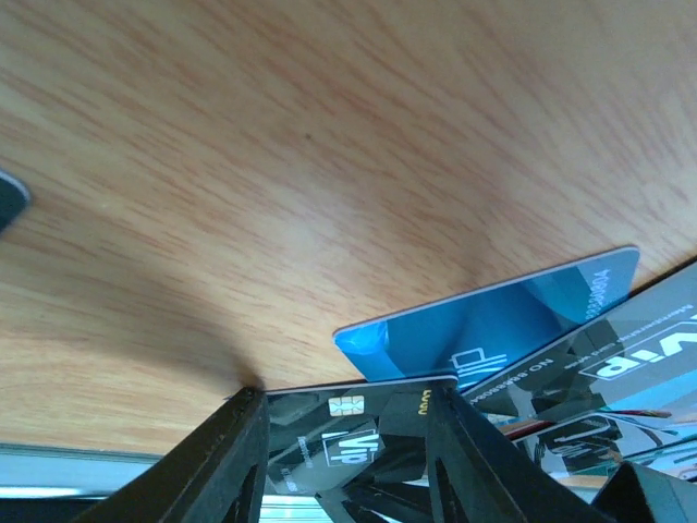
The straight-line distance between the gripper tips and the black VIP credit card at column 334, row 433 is 27 millimeters.
